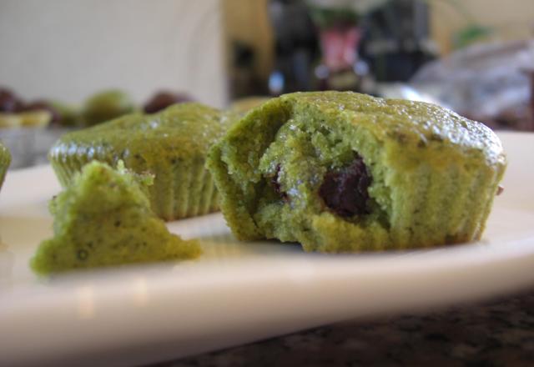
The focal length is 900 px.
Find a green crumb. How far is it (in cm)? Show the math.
Pixel: (108, 224)
Edges: (54, 226), (196, 241)
Apparent span = √((196 − 54)² + (241 − 226)²) = 143 px
Physical span ≈ 3.2 cm
Distance from the camera = focal length × physical span ÷ apparent span = 900 × 3.2 ÷ 143 = 20.1 cm
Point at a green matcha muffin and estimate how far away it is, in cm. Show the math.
Pixel: (355, 172)
Edges: (210, 169), (501, 177)
Apparent span = √((501 − 210)² + (177 − 169)²) = 291 px
Physical span ≈ 7.0 cm
Distance from the camera = focal length × physical span ÷ apparent span = 900 × 7.0 ÷ 291 = 21.6 cm
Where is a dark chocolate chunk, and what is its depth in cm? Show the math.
Pixel: (347, 189)
Edges: (336, 213), (360, 157)
Apparent span = √((360 − 336)² + (213 − 157)²) = 61 px
Physical span ≈ 1.5 cm
Distance from the camera = focal length × physical span ÷ apparent span = 900 × 1.5 ÷ 61 = 22.1 cm
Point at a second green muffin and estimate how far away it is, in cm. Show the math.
Pixel: (153, 155)
Edges: (55, 143), (204, 160)
Apparent span = √((204 − 55)² + (160 − 143)²) = 150 px
Physical span ≈ 4.7 cm
Distance from the camera = focal length × physical span ÷ apparent span = 900 × 4.7 ÷ 150 = 28.2 cm
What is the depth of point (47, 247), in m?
0.20
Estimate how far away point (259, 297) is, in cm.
16.8
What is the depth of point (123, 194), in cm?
20.5
